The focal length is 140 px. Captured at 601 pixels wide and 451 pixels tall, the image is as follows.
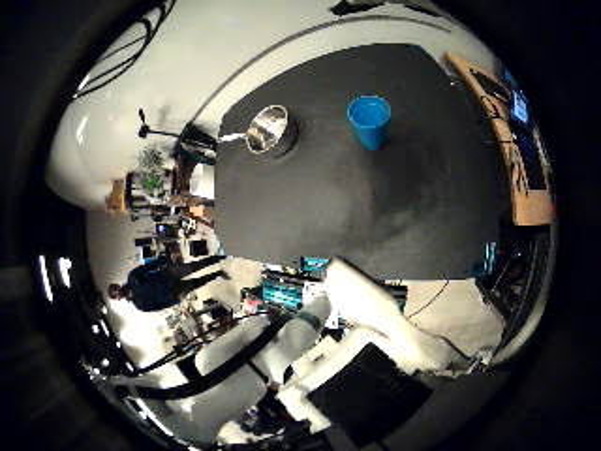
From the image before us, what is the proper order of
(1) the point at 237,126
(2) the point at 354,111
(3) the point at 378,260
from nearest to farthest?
(2) the point at 354,111 → (3) the point at 378,260 → (1) the point at 237,126

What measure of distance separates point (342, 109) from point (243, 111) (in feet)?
1.822

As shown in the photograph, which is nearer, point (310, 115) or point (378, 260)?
point (378, 260)

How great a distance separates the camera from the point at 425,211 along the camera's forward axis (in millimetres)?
278

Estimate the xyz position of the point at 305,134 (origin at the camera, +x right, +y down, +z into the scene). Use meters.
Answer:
(0.018, -0.295, 0.442)

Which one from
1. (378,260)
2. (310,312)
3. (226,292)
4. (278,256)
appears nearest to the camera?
(378,260)

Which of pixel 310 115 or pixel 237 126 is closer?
pixel 310 115

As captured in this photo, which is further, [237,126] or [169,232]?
[169,232]

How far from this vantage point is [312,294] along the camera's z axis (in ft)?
1.700

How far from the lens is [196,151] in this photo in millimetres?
1094

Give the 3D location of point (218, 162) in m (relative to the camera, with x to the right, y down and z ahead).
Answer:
(-0.462, -0.337, 0.717)

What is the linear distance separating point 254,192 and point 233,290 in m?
2.209

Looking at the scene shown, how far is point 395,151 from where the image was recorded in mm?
307

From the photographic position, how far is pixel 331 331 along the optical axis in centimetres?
71.8

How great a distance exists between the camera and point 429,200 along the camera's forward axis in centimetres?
27.3

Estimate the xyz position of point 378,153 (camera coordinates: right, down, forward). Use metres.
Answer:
(0.209, -0.182, 0.331)

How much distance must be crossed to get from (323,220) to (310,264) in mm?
153

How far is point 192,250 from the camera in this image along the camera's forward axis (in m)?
2.317

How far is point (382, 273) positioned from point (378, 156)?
30.6 cm

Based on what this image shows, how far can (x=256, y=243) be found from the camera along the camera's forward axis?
1.829 ft

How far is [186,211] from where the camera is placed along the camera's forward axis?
1957mm

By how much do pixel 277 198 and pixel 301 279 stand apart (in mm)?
326

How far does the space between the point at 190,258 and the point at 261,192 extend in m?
3.807
